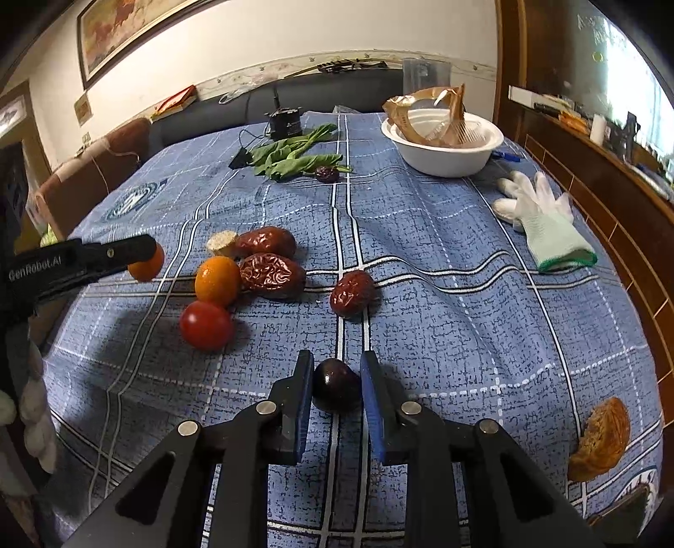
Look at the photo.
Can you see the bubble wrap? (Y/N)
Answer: N
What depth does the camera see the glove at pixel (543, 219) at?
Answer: 17 centimetres from the camera.
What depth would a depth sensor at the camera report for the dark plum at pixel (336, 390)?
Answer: It's 11 centimetres away.
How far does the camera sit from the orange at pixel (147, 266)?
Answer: About 15 centimetres.
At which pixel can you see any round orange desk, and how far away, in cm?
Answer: I can't see the round orange desk here.
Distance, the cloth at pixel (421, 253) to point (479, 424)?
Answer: Somewhere around 14 centimetres.
